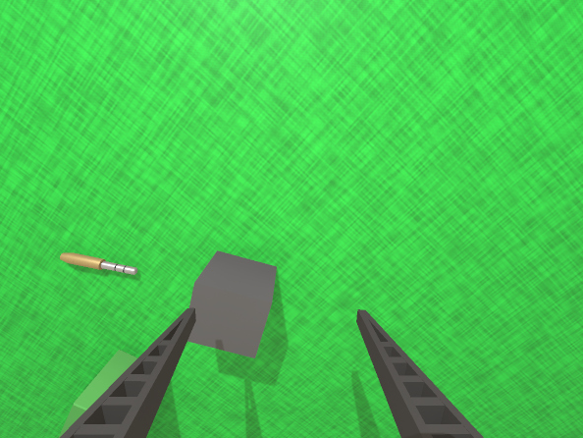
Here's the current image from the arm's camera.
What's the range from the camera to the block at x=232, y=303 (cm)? 18.1 cm
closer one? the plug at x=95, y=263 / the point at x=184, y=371 the plug at x=95, y=263
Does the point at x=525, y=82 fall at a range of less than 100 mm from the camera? no
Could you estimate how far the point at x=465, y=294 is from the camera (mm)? 241 mm
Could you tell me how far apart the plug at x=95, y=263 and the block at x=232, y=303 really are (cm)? 13.6 cm
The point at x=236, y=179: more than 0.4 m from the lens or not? no
